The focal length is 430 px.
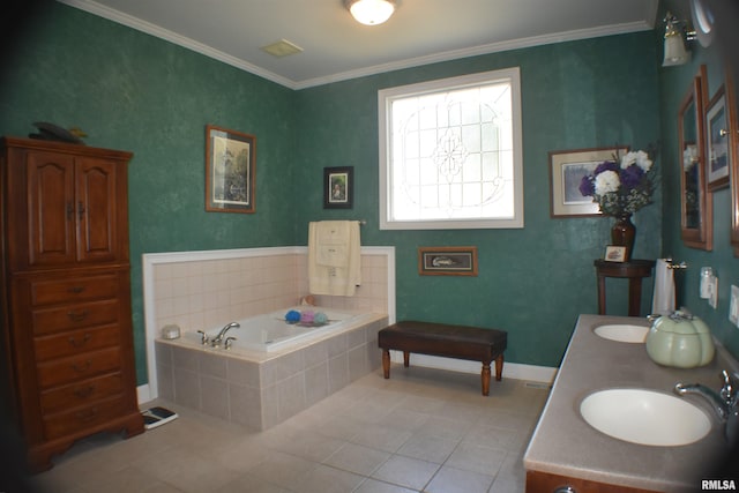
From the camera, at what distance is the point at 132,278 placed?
2875 millimetres

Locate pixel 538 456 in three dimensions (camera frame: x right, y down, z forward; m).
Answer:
(0.33, 0.41, 0.85)

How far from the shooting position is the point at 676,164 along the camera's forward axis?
232cm

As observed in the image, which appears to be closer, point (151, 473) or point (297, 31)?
point (151, 473)

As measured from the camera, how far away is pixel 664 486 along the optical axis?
75cm

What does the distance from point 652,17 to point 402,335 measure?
8.84 feet

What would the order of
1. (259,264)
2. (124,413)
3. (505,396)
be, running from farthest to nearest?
(259,264) > (505,396) > (124,413)

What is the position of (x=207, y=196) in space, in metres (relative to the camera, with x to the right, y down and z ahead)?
(-1.26, -0.39, 3.37)

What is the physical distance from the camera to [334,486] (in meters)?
1.95

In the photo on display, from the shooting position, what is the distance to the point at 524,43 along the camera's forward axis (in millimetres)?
3242

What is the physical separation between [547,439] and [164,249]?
9.38 feet

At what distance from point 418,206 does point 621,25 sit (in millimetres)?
1914

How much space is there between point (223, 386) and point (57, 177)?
1.47 metres

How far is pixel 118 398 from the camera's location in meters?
2.40

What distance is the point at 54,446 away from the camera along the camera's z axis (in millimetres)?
2111

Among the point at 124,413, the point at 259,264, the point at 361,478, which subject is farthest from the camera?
the point at 259,264

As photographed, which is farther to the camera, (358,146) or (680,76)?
(358,146)

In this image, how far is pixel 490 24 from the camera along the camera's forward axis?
9.87ft

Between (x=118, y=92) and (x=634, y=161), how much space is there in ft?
10.6

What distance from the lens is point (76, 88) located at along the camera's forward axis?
261cm

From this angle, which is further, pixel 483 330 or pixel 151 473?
pixel 483 330

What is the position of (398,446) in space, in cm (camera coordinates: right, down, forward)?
(16, 108, 233)

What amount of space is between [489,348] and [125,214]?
2.41 m
